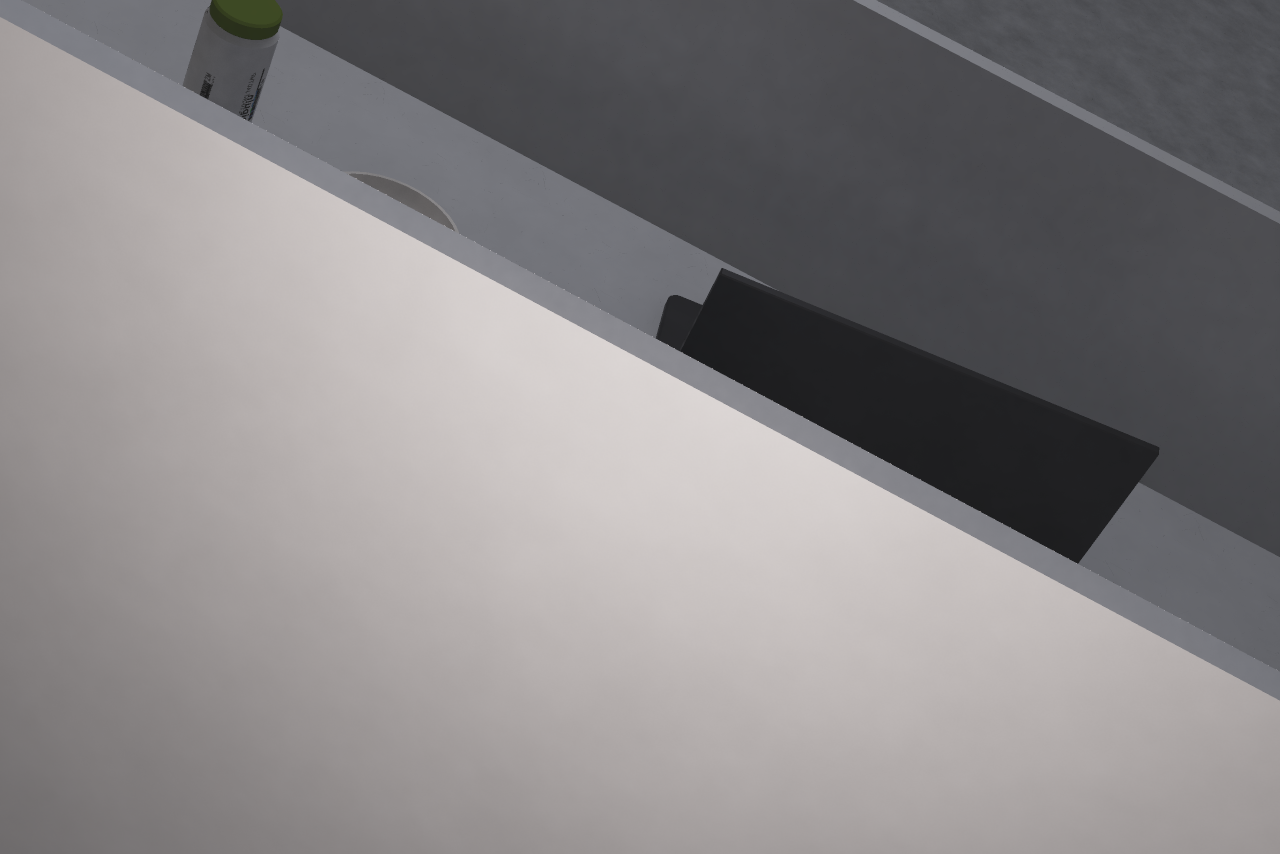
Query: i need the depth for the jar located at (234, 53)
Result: 2.02 m.
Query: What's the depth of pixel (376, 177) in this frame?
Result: 2.09 m.
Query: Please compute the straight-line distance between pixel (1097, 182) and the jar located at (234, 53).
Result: 0.74 m.
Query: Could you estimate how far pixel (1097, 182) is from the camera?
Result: 2.22 m.
